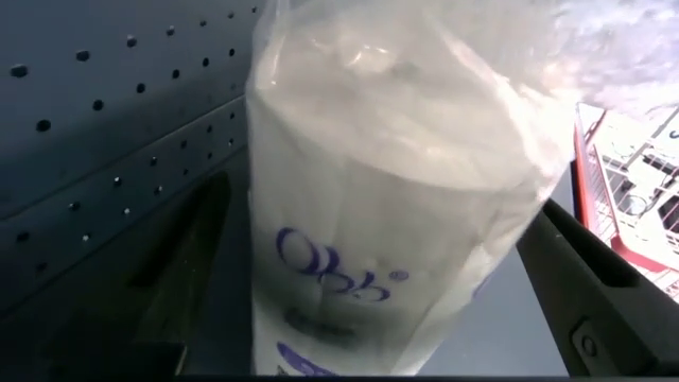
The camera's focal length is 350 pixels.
> Camera-to-pixel 266,80 range, in cm?
approx. 6.1 cm
> how far apart pixel 22,124 and pixel 85,273
Use cm.
approx. 9.2 cm
> Is pixel 169,287 further back in the scene than pixel 85,273?
no
> From the camera, how far is pixel 22,124, in cm?
approx. 14.5 cm
> farther from camera: pixel 506,326 than pixel 50,166?
yes
